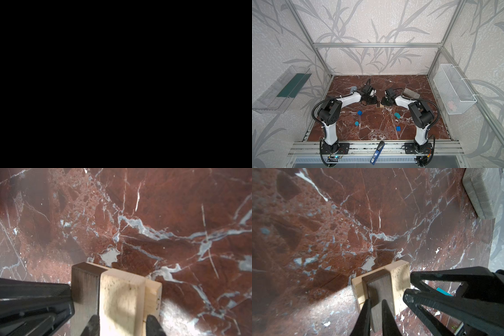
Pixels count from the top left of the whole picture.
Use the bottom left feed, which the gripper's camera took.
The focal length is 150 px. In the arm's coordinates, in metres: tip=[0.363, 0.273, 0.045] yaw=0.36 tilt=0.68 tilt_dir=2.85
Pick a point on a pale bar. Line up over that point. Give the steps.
Pale bar: pixel (121, 294)
Spot straight below the gripper: (123, 318)
Offset right in the image ≈ -0.001 m
Offset up in the image ≈ 0.015 m
Image right, in the arm's axes = (cos(yaw), sin(yaw)) = (cos(0.36), sin(0.36)) = (0.936, 0.352)
Image up, in the arm's axes = (-sin(yaw), cos(yaw)) = (-0.352, 0.936)
Move = offset right * image right + offset up * image up = -0.001 * (0.936, 0.352) + 0.015 * (-0.352, 0.936) = (-0.006, 0.014) m
New position = tip + move = (0.363, 0.273) + (-0.006, 0.014) = (0.357, 0.287) m
Length of the move = sqrt((-0.006)^2 + 0.014^2) = 0.015 m
Lined up to begin with (within 0.02 m)? 0.015 < 0.02, so yes
